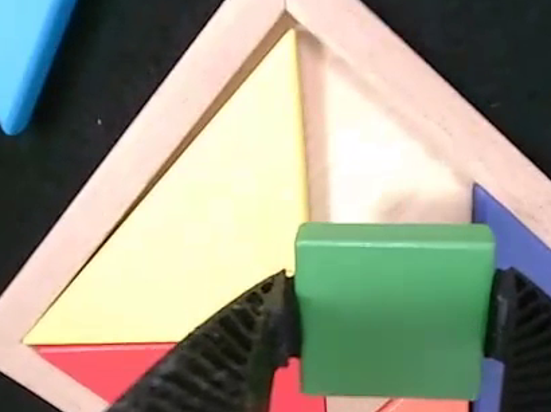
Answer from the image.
**If this photo were printed on thin paper and held up to a light, would the green square look to the right or left of the red triangle at (108,369) when seen from the front?
A. right
B. left**
A

**If someone named the wrong side of the green square for the yellow triangle at (215,224) from the camera's view, which side would a correction say: left or right?
A. right
B. left**
B

**In the camera image, which way should you move to go from the red triangle at (108,369) toward the yellow triangle at (215,224), right or left?
A. left
B. right**
B

**To drag a selection box from the center of the red triangle at (108,369) to the center of the green square in top-origin pixel coordinates, would the y displacement be negative or positive?
A. negative
B. positive**
A

